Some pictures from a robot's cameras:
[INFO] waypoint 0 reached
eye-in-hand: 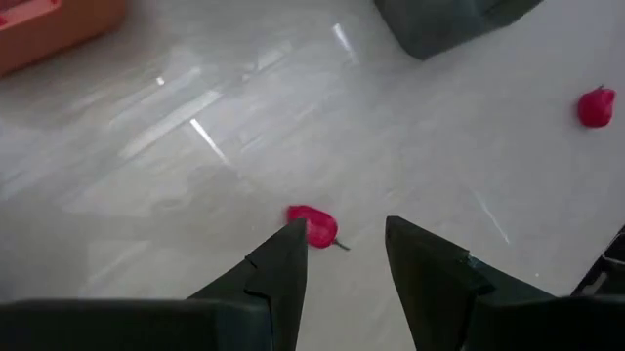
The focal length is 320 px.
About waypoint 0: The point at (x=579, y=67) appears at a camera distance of 32.8 centimetres.
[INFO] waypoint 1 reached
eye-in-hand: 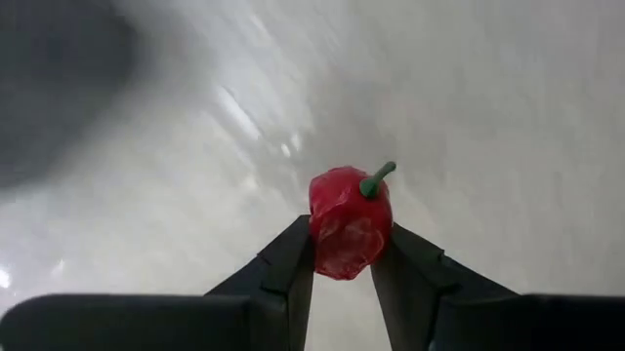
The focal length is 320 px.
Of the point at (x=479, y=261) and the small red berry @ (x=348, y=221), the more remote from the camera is the point at (x=479, y=261).
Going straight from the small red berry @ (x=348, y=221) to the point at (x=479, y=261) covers 12.1 centimetres.
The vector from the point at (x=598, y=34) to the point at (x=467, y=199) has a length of 9.5 centimetres.
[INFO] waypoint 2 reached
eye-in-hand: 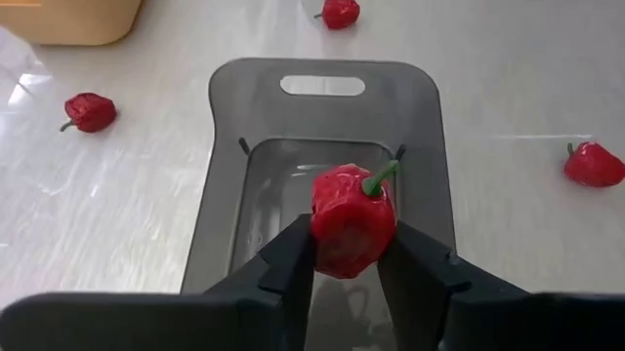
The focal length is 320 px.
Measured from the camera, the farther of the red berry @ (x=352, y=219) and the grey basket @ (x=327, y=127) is the grey basket.
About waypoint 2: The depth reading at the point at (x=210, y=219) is 19.5 centimetres.
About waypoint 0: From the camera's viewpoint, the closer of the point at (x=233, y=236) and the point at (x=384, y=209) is the point at (x=233, y=236).
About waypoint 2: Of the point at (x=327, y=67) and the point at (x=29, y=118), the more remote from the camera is the point at (x=29, y=118).
